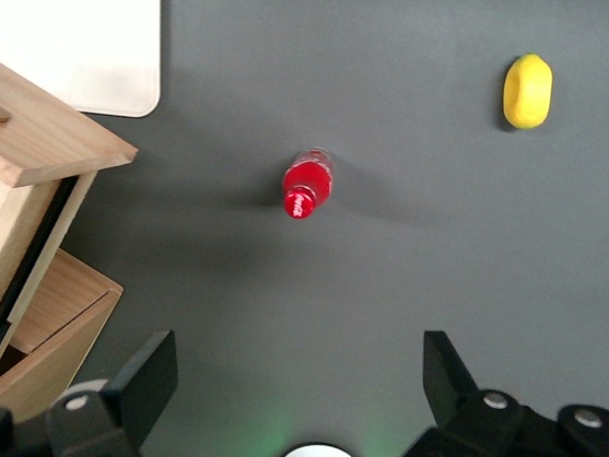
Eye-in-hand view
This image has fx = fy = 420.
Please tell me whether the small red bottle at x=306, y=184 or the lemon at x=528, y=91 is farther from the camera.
It would be the lemon.
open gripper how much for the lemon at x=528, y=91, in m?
It's about 0.055 metres across.
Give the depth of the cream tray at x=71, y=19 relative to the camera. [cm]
53.4 centimetres from the camera.
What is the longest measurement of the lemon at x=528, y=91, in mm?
Around 89 millimetres long.
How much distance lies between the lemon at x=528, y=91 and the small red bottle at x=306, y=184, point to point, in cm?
Approximately 28.0 centimetres.
